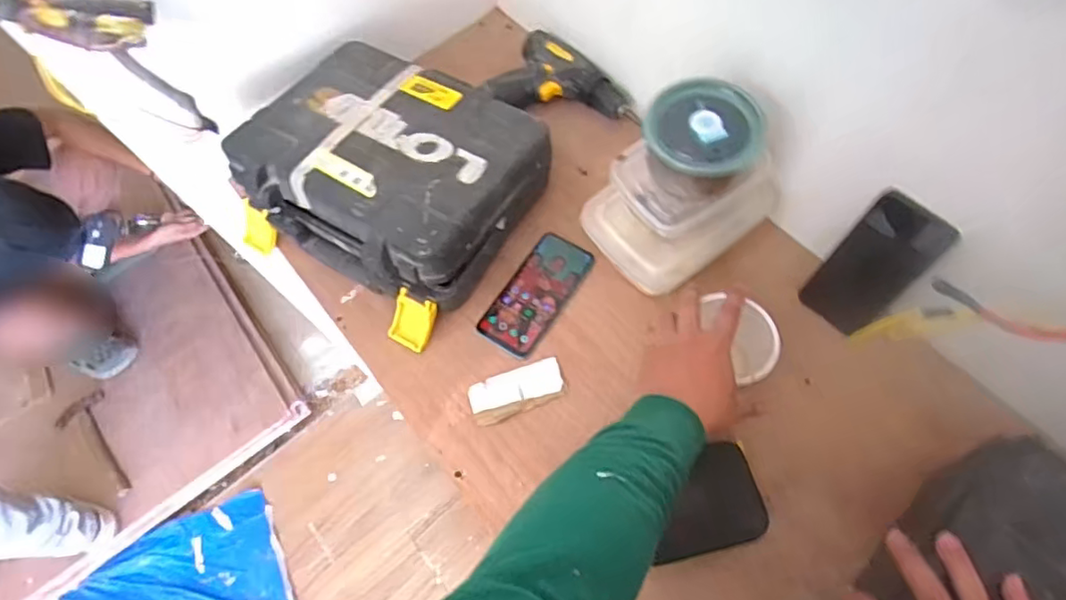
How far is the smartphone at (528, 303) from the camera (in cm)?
70.7
